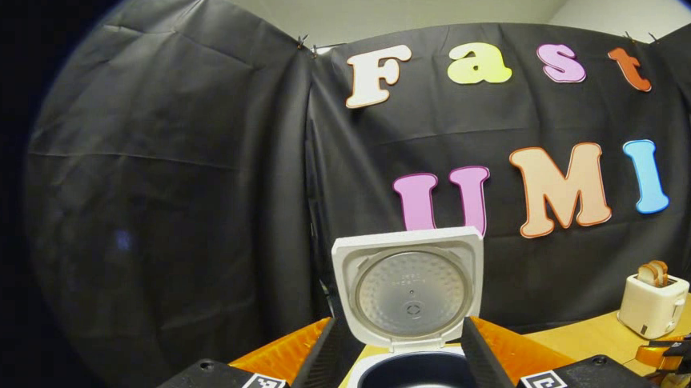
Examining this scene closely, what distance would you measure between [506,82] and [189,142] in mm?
923

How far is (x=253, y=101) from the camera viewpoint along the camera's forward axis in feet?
2.267

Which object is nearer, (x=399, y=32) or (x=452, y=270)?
(x=452, y=270)

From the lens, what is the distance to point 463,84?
717mm

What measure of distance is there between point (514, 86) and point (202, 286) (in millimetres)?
1064

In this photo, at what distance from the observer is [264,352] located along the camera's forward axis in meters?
0.100

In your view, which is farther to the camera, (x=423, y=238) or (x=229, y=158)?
(x=229, y=158)

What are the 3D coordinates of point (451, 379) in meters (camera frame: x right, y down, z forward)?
(0.169, 0.385, 0.318)

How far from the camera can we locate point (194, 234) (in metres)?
0.478

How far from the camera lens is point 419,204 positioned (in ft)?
2.476

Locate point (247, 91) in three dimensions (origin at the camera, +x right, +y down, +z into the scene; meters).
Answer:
(-0.303, -0.339, 0.669)

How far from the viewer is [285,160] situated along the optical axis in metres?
0.792

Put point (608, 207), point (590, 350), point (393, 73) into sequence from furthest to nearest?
point (393, 73), point (608, 207), point (590, 350)

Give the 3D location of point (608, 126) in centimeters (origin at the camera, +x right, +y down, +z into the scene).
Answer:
(81.1, -27.2, 45.9)

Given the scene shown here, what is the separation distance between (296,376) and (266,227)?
64.9 centimetres

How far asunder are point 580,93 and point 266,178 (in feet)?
3.465

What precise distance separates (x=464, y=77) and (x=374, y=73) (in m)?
0.341

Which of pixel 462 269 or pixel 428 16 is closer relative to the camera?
pixel 462 269

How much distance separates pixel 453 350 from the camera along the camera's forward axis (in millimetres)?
336

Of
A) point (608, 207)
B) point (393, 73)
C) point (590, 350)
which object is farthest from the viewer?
point (393, 73)

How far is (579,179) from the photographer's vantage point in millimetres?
506

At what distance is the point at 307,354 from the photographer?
10.1cm

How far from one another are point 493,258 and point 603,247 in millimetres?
382
